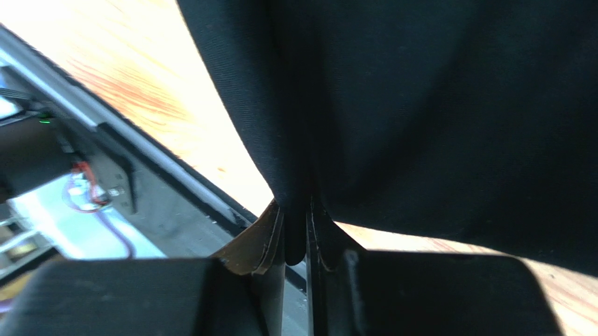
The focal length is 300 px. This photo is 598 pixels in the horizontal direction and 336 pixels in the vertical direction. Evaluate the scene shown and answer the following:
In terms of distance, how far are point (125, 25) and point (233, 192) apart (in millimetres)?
118

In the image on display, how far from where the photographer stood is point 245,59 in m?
0.11

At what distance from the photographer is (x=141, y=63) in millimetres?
184

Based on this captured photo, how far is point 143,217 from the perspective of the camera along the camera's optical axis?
30.1cm

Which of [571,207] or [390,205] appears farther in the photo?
[390,205]

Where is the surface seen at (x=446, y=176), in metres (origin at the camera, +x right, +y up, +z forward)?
(0.056, -0.004, 0.111)

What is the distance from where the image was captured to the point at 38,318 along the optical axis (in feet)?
0.10

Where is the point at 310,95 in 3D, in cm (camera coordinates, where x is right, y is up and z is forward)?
(0.7, 3.1, 12.9)

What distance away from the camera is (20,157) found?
0.26 metres

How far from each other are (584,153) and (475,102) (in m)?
0.03

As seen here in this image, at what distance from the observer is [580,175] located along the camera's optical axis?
0.09 m

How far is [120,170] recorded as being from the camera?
0.848ft

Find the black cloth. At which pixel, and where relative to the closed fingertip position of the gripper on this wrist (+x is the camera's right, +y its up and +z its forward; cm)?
(421, 105), offset (4.5, 3.9, -4.4)

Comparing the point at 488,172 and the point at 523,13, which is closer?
the point at 523,13

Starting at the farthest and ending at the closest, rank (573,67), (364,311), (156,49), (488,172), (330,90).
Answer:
(156,49), (330,90), (488,172), (573,67), (364,311)

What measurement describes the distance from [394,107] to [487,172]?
0.04 m

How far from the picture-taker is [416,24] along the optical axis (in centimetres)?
9.4

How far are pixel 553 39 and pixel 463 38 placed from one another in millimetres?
21
